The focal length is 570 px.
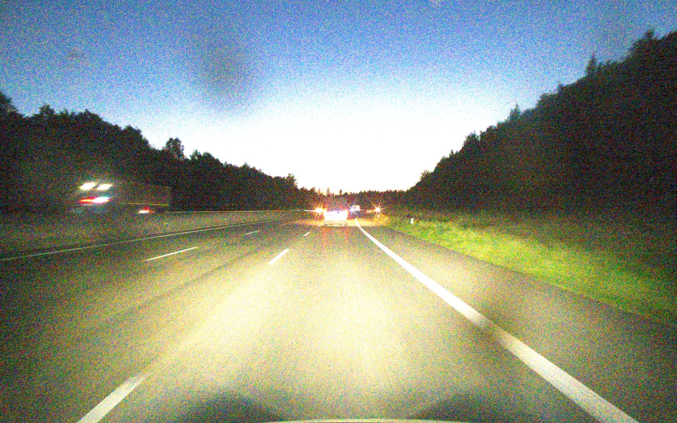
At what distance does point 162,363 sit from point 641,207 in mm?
18138

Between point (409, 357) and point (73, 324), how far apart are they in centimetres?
445

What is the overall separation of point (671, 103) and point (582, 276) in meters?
20.9

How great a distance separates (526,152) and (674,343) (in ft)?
143

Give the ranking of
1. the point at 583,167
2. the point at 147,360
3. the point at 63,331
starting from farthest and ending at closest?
1. the point at 583,167
2. the point at 63,331
3. the point at 147,360

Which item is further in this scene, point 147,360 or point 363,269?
point 363,269

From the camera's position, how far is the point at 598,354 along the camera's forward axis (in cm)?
624

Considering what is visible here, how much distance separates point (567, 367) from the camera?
583 cm

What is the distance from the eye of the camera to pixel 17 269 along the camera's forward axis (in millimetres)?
13541

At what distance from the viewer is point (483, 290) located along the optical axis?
1131cm

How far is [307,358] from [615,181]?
2023 cm

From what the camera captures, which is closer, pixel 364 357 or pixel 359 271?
pixel 364 357

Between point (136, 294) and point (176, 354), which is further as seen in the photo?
point (136, 294)

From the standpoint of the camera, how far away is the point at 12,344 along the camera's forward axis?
634cm

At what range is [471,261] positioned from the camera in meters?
17.8

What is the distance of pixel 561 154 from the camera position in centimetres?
3773

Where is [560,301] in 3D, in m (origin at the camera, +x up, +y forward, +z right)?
(-1.57, 10.02, 3.81)

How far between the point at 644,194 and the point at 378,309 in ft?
50.0

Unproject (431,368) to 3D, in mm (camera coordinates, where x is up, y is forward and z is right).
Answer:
(-1512, 5629, 861)

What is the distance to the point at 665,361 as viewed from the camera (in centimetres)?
606

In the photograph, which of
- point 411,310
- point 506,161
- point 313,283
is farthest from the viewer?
point 506,161

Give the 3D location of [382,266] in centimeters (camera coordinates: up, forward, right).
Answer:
(-154, 1584, 105)

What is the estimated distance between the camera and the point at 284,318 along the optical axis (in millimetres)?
8044
